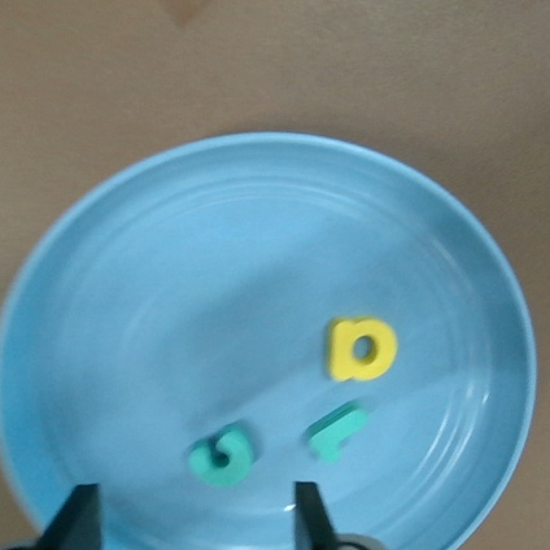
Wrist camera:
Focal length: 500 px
* **sideways offset of the blue plate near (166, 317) from fingertips:** 0.014 m to the left
* **approach-axis distance from the gripper tips to the blue plate:** 0.033 m
* **Hand cam up/down from the gripper axis for the blue plate:** Up
